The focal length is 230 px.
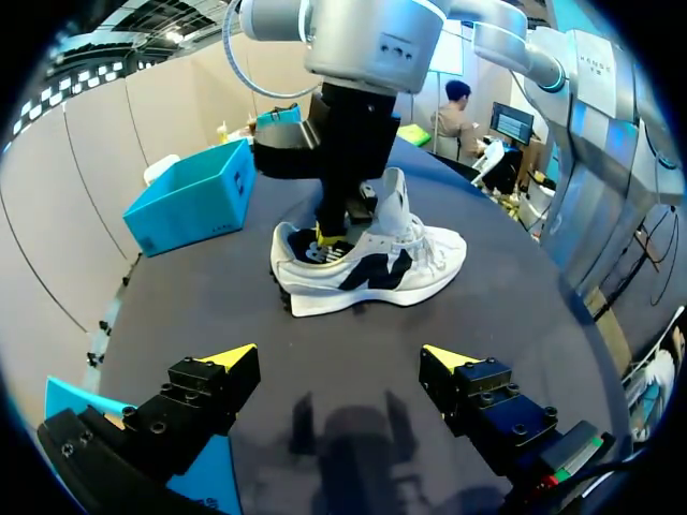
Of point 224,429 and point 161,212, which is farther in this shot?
point 161,212

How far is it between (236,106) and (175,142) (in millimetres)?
791

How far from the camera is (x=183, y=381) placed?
6.0cm

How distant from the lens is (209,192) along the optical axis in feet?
1.277

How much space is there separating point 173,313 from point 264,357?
209 mm

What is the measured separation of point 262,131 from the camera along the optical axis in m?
0.163

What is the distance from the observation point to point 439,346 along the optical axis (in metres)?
0.260

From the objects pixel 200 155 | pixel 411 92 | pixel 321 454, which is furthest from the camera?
pixel 200 155

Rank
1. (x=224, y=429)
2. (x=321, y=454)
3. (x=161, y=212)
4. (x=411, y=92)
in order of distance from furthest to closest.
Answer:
(x=161, y=212), (x=321, y=454), (x=411, y=92), (x=224, y=429)

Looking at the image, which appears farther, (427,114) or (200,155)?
(427,114)

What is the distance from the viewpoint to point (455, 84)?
4.185 feet

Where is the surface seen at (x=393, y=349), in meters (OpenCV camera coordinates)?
(0.065, 0.108, 0.265)

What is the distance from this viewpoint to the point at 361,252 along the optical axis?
25.3cm

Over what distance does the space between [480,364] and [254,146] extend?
19.9cm

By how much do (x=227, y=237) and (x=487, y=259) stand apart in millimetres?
536

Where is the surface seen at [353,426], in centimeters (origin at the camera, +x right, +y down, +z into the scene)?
(1.3, 17.8, 20.0)

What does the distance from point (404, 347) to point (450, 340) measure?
0.212 feet

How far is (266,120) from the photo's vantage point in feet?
4.555

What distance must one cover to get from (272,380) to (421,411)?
0.180m

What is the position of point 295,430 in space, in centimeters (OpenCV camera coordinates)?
(-5.1, 18.6, 19.8)

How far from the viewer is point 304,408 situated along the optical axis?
0.715 feet

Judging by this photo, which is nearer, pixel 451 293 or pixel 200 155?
pixel 451 293

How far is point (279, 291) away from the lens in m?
0.342
